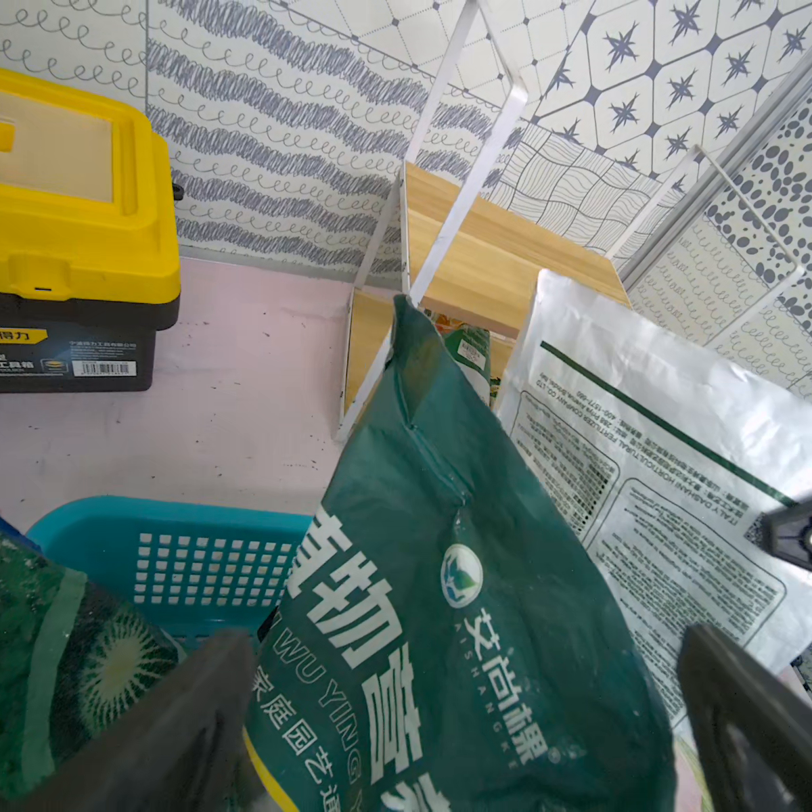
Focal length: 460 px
To touch the yellow-and-black plastic toolbox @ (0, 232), the robot must shift its gripper 27.8 cm left, 4.7 cm up and 22.1 cm forward.
Between the basket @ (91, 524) and the tall dark green plastic bag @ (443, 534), the end effector is closest to the tall dark green plastic bag.
